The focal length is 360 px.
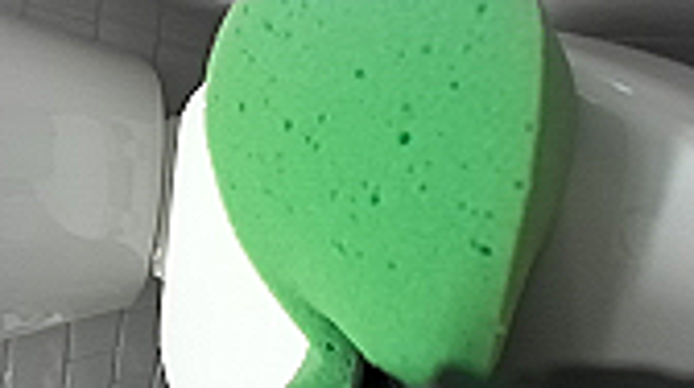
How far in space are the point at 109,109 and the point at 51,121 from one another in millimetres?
55

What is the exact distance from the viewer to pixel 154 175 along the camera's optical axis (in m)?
0.429

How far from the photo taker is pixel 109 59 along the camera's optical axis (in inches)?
16.70

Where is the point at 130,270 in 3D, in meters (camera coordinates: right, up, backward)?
(-0.257, -0.091, -0.447)

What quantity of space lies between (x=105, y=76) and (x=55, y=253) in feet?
0.675

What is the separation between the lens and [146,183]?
0.425m

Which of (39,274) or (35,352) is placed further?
(35,352)

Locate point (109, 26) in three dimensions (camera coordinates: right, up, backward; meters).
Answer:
(-0.313, 0.235, -0.493)

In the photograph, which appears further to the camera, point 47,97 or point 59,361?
point 59,361

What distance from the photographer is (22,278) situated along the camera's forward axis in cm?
38.5

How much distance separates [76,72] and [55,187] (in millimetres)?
128

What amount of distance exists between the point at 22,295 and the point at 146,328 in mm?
335

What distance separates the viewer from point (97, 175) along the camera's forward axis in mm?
397

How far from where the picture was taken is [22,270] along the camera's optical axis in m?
0.380

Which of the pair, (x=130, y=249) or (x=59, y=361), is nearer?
(x=130, y=249)

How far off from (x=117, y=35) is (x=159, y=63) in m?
0.061

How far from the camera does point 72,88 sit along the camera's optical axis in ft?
1.258

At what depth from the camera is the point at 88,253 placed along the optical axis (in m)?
0.413

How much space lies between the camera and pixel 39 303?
410mm

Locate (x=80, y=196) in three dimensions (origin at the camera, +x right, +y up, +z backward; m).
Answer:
(-0.280, 0.001, -0.392)

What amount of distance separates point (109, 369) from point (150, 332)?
9.2 cm
